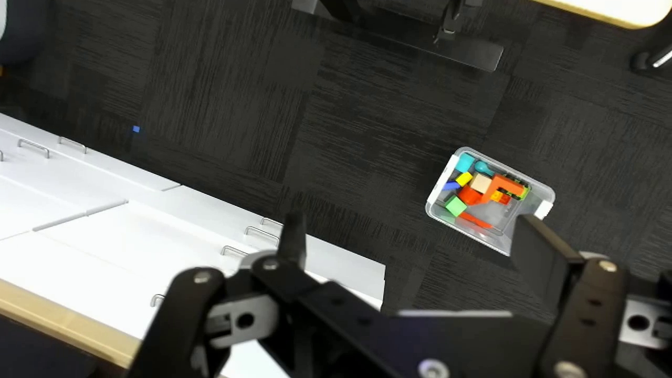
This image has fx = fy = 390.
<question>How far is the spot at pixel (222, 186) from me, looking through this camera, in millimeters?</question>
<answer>Close to 1526 millimeters.</answer>
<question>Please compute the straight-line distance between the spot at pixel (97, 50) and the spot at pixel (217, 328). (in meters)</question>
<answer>Looks like 1.756 meters.</answer>
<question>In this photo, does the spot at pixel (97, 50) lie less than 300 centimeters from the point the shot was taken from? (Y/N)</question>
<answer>Y.</answer>
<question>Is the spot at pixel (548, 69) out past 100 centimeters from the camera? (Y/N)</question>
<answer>Y.</answer>
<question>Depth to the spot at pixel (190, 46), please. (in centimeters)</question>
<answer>Around 143.3 centimeters.</answer>
